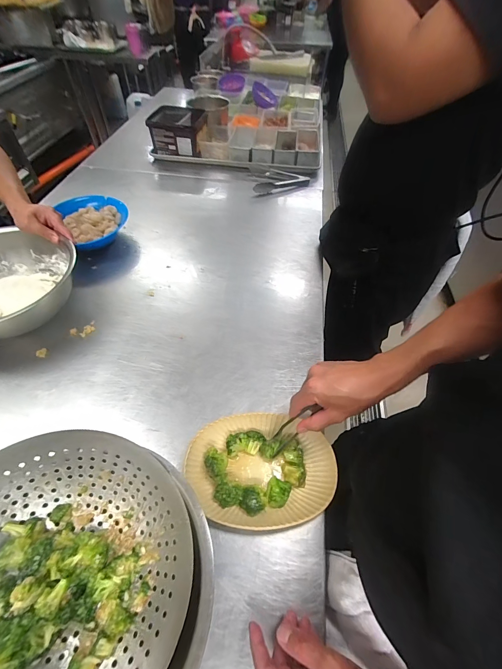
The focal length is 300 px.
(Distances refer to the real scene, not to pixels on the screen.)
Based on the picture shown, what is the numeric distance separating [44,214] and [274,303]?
21.06 inches

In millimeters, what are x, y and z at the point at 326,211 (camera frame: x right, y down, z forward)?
(644, -1050, 2543)

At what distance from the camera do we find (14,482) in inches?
14.45

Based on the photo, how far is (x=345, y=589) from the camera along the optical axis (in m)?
0.353

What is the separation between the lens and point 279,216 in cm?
91.9

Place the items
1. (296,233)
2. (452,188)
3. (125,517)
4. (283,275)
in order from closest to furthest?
(125,517) → (452,188) → (283,275) → (296,233)

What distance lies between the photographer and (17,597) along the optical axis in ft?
1.034

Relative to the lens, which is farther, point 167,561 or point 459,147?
point 459,147

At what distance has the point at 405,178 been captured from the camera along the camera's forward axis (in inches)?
22.60

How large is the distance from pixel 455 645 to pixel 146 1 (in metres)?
1.290

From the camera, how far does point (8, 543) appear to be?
347 millimetres

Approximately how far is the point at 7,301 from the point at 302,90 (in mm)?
1633

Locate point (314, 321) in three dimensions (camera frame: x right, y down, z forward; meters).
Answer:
(0.143, -0.030, 0.674)

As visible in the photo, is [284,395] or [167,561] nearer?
[167,561]

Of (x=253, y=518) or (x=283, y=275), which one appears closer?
(x=253, y=518)

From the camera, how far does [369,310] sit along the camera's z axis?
0.879 meters

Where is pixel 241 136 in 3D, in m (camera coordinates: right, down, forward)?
(-0.039, -0.804, 1.206)

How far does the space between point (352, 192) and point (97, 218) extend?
645 millimetres

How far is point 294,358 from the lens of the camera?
613 millimetres

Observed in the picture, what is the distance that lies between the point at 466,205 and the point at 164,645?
87.6cm

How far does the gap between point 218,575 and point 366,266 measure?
68.0 cm

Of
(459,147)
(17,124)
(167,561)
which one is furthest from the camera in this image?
(17,124)

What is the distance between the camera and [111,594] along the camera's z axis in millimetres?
349
